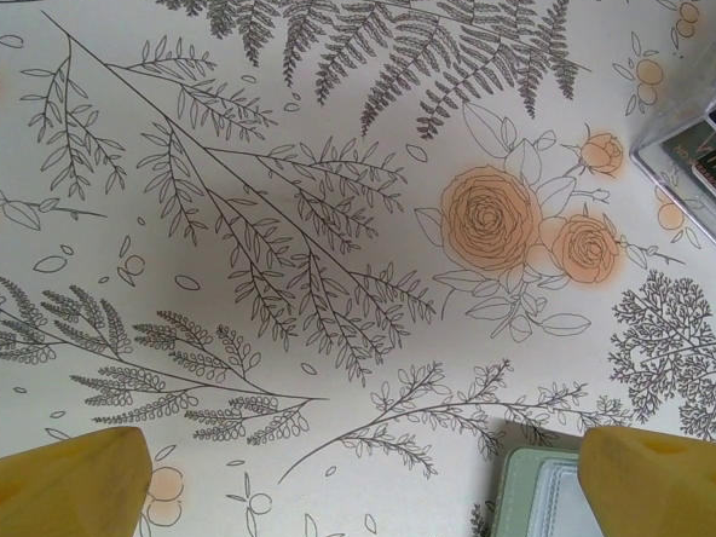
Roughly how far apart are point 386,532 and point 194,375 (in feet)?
0.266

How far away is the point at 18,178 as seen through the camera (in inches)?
5.72

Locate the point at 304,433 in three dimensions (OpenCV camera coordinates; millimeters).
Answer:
(-17, 53, 152)

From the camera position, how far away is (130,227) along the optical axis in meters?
0.149

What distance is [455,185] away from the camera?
0.560 ft

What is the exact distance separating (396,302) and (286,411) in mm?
51

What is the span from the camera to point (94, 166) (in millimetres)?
149

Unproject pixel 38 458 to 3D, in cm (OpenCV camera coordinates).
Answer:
(-4.9, 2.9, 7.3)

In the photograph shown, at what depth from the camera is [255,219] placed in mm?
157

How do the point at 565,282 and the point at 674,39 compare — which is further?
the point at 674,39

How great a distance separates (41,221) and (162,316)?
0.150 ft

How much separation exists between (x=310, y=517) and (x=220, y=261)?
0.087 m

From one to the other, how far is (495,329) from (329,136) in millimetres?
90

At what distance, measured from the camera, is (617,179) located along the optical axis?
0.603ft

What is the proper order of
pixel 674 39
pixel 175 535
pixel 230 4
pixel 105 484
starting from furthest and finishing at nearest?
pixel 674 39 → pixel 230 4 → pixel 175 535 → pixel 105 484

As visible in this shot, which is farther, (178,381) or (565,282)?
(565,282)

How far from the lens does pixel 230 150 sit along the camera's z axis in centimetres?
15.7

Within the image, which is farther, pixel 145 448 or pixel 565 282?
pixel 565 282

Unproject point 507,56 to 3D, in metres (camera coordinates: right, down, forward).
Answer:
(0.058, -0.082, 0.180)

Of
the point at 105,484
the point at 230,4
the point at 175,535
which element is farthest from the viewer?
the point at 230,4

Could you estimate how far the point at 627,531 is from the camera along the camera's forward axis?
0.264 ft

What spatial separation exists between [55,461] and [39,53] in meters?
0.135

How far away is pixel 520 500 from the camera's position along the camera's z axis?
0.161 metres
